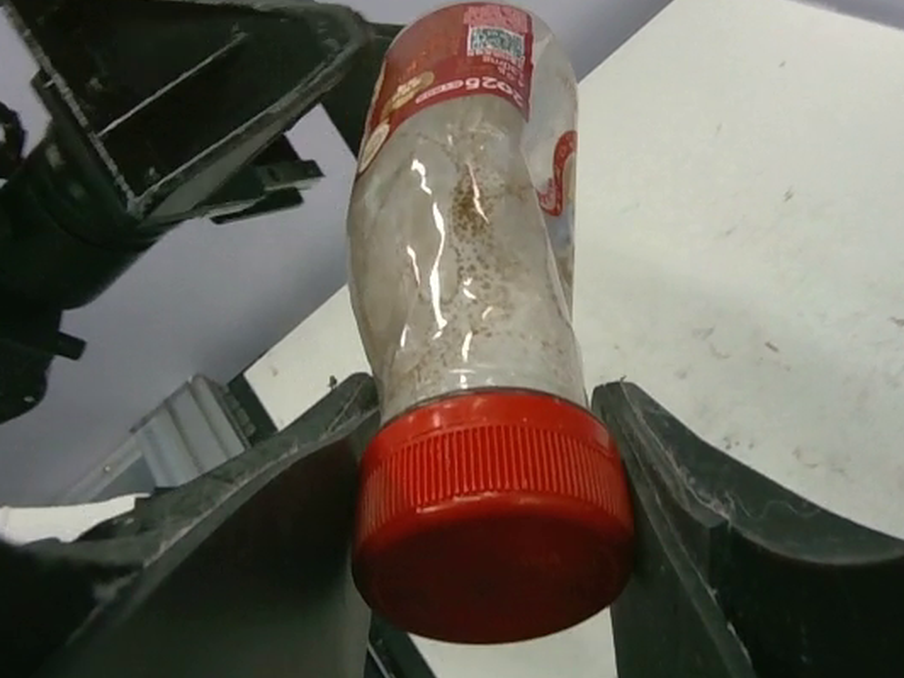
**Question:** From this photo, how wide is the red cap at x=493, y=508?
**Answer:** 3.7 cm

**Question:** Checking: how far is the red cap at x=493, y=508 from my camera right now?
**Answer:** 9.1 cm

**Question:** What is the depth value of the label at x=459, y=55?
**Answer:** 16.0 cm

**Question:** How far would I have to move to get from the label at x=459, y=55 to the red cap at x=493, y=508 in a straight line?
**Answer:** 10.5 cm

